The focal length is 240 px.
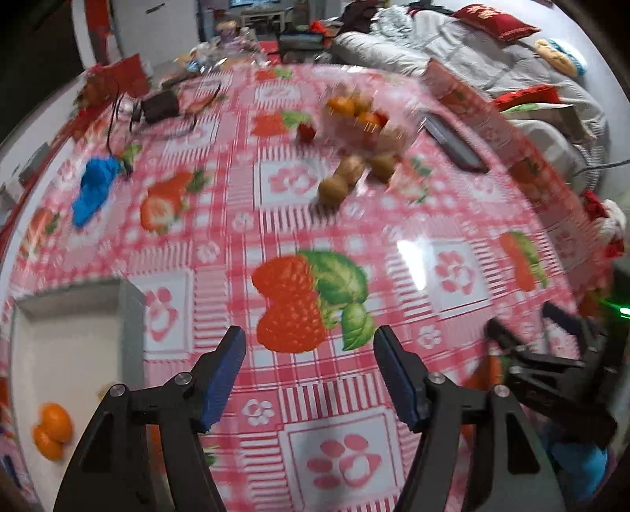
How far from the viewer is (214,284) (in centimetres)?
17.2

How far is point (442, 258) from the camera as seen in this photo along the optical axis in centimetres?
19.2

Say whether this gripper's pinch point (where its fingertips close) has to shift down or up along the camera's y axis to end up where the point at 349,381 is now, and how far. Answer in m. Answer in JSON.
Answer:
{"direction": "down", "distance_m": 0.039}

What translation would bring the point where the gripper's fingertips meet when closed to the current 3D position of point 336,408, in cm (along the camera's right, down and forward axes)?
(1.8, 5.5, 0.6)

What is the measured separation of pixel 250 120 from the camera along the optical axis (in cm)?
28.3

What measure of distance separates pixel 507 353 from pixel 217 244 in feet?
0.799

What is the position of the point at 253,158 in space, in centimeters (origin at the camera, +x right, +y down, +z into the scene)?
(-6.1, -12.2, 24.1)

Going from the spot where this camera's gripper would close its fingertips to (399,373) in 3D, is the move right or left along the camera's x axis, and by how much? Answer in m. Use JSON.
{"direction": "right", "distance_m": 0.035}

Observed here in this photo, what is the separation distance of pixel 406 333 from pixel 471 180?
9.43 inches

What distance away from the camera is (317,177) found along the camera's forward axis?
0.230m

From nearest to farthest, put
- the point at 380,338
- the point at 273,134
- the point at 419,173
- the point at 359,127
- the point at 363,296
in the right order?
the point at 380,338 → the point at 363,296 → the point at 359,127 → the point at 419,173 → the point at 273,134

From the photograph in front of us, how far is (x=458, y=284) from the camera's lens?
0.180 metres

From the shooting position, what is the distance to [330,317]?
165mm

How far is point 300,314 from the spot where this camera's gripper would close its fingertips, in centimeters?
3.6

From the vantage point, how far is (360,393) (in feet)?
0.463

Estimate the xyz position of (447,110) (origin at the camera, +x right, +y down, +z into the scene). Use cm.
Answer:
(28.9, -33.1, 36.3)

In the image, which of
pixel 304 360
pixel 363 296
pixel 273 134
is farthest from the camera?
pixel 273 134

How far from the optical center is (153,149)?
257 mm

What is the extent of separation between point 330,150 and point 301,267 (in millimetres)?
155

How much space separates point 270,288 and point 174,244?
97 millimetres

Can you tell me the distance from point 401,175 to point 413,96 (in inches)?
12.30

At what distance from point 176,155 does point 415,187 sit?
11.30 inches

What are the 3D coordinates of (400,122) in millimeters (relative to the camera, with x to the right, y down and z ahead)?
(119, -190, 256)

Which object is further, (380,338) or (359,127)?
(359,127)

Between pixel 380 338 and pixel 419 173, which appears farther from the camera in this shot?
pixel 419 173

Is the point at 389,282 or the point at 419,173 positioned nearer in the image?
the point at 389,282

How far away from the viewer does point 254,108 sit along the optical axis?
30.2 centimetres
